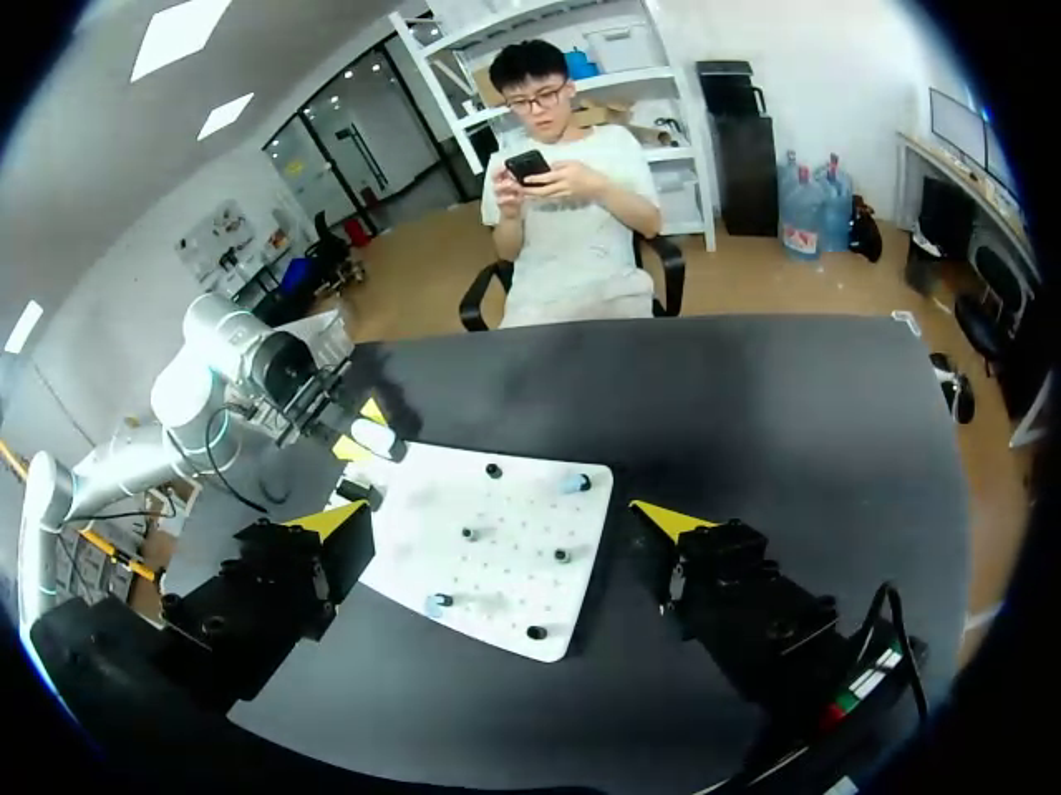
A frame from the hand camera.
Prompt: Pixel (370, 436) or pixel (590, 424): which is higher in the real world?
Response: Pixel (370, 436).

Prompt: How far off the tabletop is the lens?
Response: Approx. 26.1cm.

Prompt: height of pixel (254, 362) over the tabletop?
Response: Approx. 17.0cm.

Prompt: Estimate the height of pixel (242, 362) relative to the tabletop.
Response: Approx. 17.4cm.

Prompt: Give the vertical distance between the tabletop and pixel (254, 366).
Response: Approx. 16.8cm.

